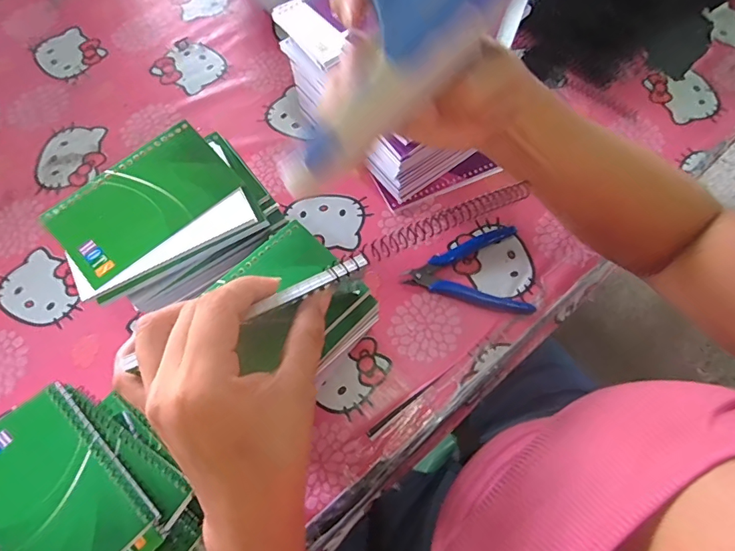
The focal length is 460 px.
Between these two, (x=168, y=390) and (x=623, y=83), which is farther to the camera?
(x=623, y=83)

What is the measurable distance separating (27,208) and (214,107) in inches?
8.78

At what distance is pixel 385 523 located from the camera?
19.95 inches

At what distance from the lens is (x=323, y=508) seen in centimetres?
36.9

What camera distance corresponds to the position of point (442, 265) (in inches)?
17.74

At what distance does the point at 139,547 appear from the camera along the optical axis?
0.314m

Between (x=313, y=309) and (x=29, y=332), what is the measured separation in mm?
344

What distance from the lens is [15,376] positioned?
41.8 cm

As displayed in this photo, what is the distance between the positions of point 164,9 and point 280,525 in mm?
648

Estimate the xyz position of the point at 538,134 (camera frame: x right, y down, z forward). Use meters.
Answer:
(0.104, -0.086, 0.282)

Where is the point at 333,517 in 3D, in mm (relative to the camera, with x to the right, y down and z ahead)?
(-27, 192, 369)

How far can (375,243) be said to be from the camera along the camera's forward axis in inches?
18.16

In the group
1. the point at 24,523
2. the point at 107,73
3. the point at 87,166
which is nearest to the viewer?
the point at 24,523

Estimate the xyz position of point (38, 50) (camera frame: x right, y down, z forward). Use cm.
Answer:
(-40.6, -27.8, 57.3)

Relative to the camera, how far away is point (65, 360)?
41.9 cm

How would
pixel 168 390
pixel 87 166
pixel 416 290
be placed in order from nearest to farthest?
pixel 168 390 → pixel 416 290 → pixel 87 166

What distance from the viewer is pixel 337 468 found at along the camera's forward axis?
0.379m

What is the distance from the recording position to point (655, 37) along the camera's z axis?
54.8cm

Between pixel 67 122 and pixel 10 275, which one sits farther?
pixel 67 122

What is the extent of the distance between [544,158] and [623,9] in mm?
378

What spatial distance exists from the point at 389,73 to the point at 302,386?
14.3 centimetres

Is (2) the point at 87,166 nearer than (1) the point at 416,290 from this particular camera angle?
No

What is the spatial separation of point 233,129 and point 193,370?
0.398m
